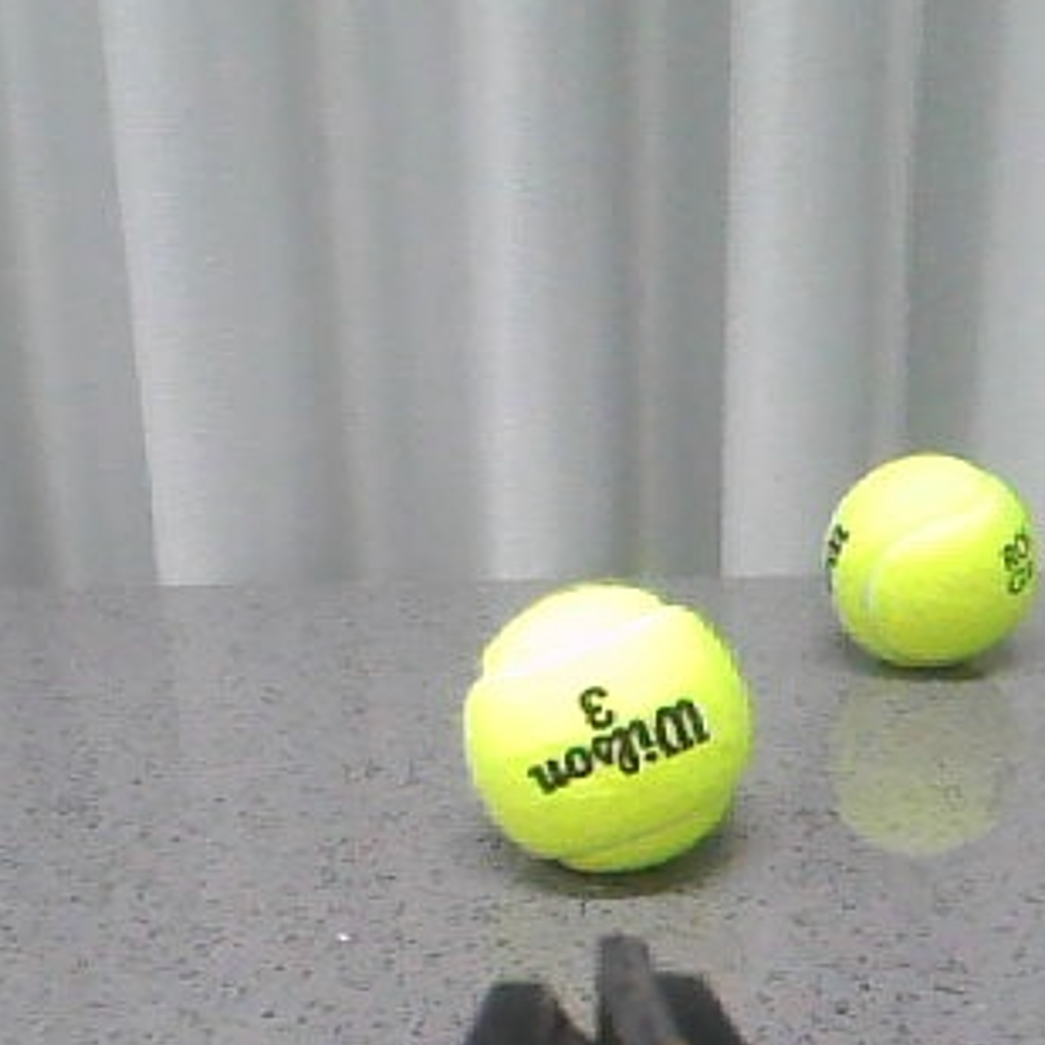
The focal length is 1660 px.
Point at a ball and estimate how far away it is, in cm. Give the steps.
Position in the image: (610, 701)
Edge pixels: (559, 860), (655, 596)
Size in the image = sqrt((655 - 559)^2 + (860 - 596)^2) = 281 px
Actual size: about 6.3 cm
Distance = focal length * actual size / size in the image = 1660 * 6.3 / 281 = 37.2 cm
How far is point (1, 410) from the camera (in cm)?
65.4
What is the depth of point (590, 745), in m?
0.36
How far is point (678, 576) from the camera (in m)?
0.66
